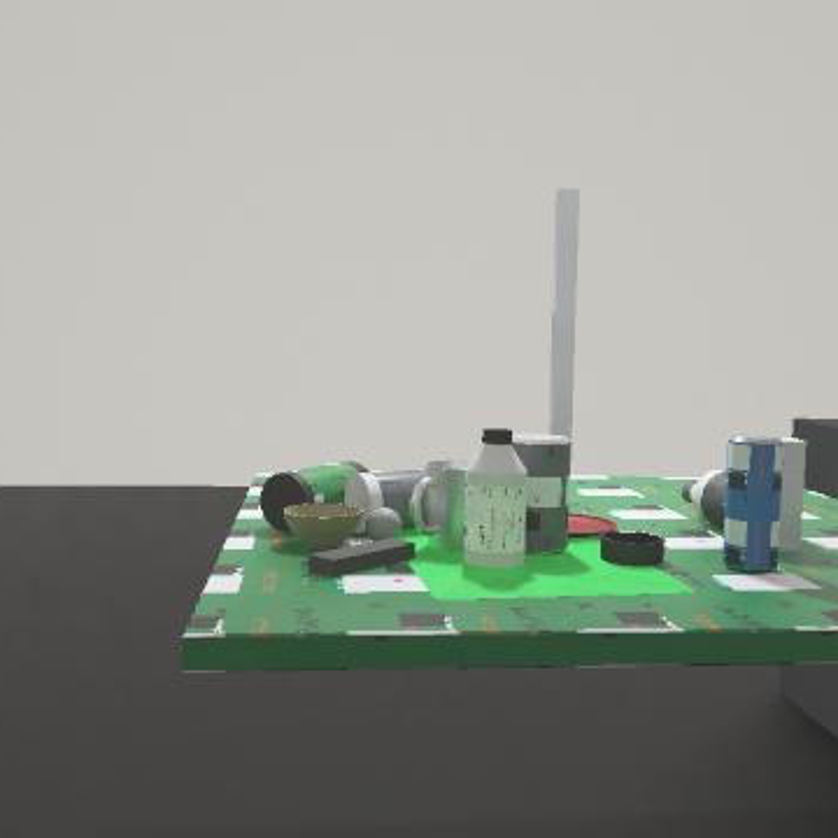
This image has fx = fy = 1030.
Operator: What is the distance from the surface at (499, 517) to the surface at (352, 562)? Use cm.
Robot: 15.0 cm
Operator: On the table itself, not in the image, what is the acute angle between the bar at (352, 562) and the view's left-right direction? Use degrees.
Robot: 48°
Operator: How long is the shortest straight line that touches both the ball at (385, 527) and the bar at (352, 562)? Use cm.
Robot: 2.6 cm
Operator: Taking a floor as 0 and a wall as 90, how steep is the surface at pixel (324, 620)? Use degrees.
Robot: 0°
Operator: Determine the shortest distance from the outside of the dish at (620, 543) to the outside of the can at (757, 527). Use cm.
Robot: 5.8 cm
